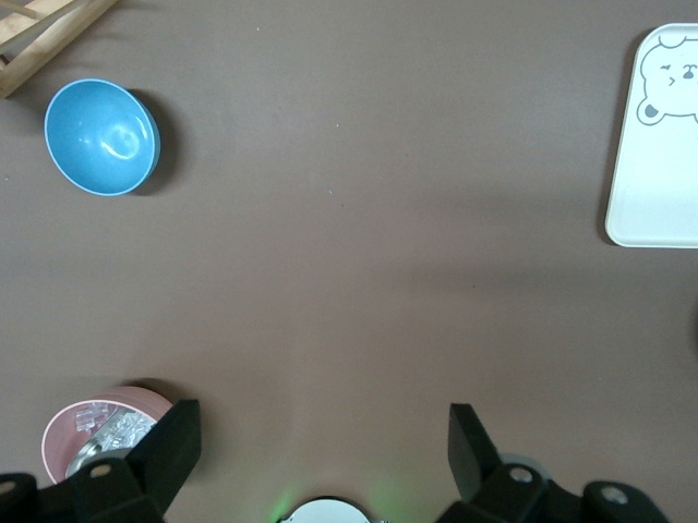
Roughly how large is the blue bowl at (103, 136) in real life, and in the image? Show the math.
Physical span ≈ 13.2 cm
Edge pixels: (64, 173), (137, 100)
Span in the image = √((137 - 64)² + (173 - 100)²) = 103 px
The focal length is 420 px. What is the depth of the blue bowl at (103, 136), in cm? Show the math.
Depth = focal length · physical span / span in the image = 420 · 13.2 / 103 = 53.8 cm
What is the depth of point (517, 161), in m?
0.55
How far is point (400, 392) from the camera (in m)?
0.64
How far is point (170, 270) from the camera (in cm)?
60.5
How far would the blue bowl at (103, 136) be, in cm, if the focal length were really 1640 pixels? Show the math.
Depth = focal length · physical span / span in the image = 1640 · 13.2 / 103 = 210.2 cm
